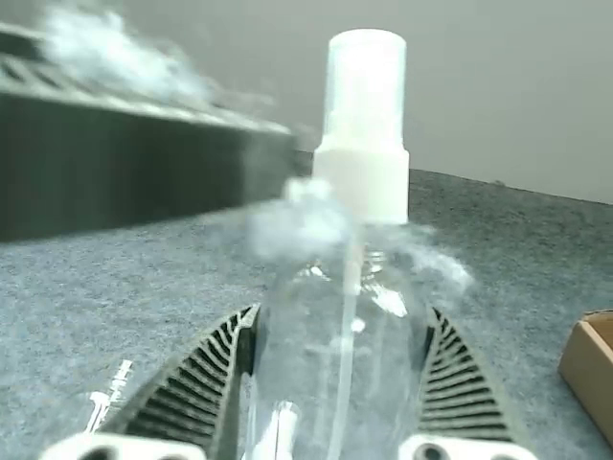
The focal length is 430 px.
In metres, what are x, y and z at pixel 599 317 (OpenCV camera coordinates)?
(0.155, 0.048, 0.238)

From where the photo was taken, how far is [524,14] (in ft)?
1.19

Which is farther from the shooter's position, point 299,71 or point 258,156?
point 299,71

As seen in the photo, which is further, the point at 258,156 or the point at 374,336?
the point at 258,156

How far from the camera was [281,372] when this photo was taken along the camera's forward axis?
0.11 meters

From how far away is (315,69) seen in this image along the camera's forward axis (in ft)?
1.51

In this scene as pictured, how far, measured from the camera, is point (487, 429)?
0.268ft

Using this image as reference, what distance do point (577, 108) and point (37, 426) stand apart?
0.46 metres

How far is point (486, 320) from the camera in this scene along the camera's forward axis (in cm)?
28.9

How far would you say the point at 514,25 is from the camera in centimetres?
37.0

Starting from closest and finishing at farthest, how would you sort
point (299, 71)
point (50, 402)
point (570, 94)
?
point (50, 402) < point (570, 94) < point (299, 71)

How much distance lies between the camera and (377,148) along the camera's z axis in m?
0.10

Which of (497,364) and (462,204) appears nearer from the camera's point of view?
(497,364)

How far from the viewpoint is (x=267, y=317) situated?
0.368 feet

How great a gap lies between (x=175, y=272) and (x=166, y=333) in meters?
0.06

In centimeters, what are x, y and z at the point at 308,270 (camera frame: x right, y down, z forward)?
(-0.2, 1.0, 10.8)

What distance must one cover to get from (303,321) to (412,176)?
37.7 cm

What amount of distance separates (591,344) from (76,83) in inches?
9.90

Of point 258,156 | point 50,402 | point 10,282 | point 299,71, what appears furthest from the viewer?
point 299,71

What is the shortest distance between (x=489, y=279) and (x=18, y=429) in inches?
12.18

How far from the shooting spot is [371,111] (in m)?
0.10

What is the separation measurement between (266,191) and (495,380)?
85 millimetres

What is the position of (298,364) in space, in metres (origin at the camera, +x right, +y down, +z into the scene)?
(-0.005, 0.032, 0.104)
